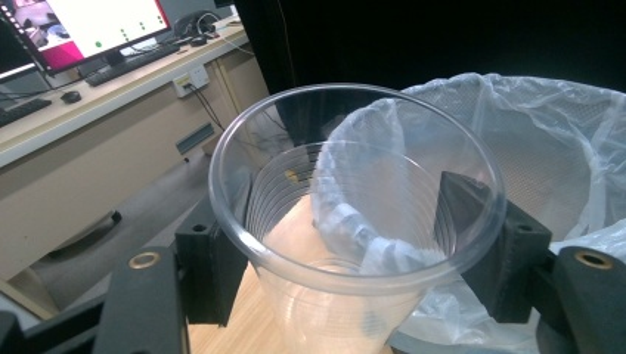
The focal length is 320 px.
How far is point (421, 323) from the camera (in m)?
0.16
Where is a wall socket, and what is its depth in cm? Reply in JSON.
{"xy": [197, 77], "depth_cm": 148.1}
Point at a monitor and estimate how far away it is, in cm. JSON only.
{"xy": [73, 31], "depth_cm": 138.7}
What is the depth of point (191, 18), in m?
1.74
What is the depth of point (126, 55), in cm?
161.3
